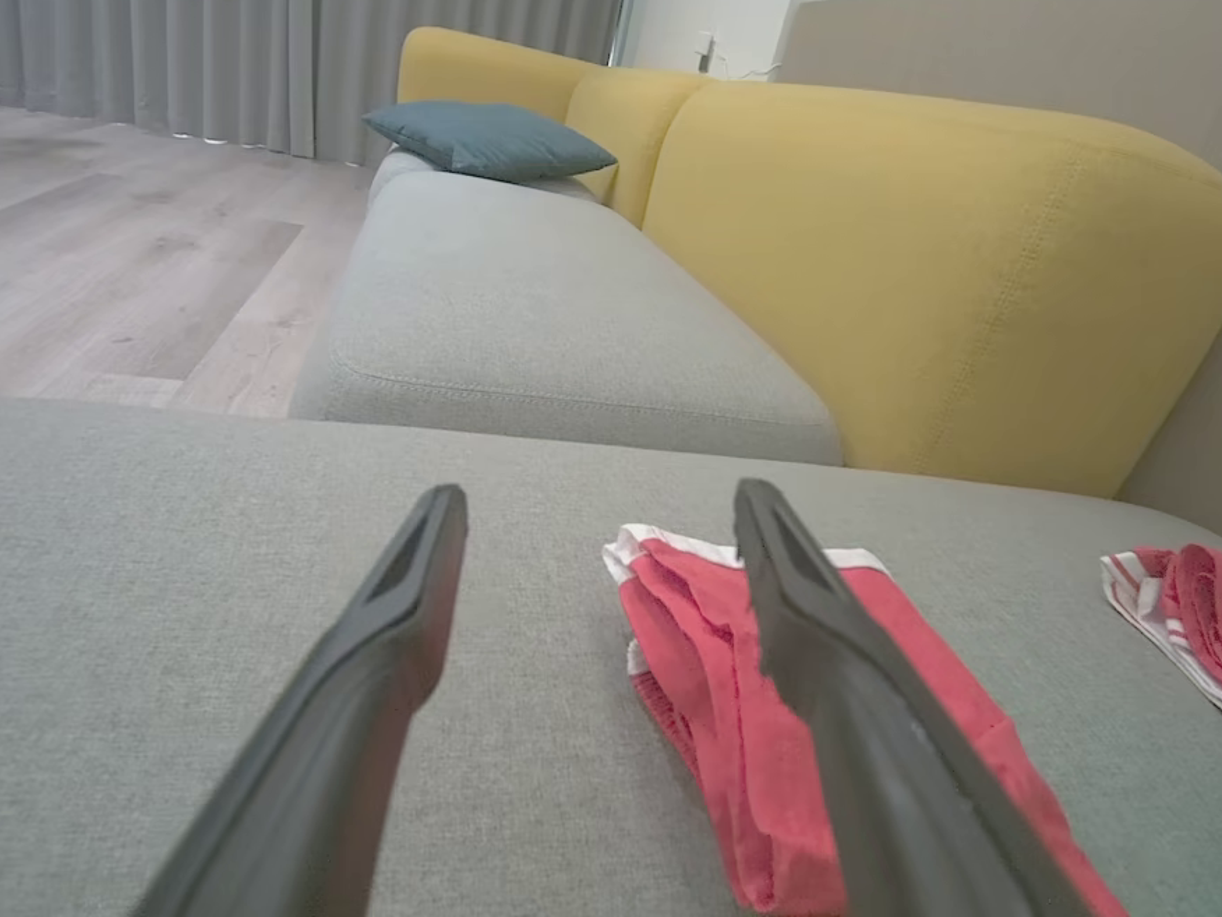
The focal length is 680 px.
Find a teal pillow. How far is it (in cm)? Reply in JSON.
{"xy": [487, 140], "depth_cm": 159.4}
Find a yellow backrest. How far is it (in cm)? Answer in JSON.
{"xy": [977, 256], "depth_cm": 64.8}
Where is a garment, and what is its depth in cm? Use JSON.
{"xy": [741, 740], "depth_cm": 19.9}
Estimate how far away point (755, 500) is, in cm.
9.8
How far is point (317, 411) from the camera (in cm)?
60.8
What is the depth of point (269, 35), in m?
3.092
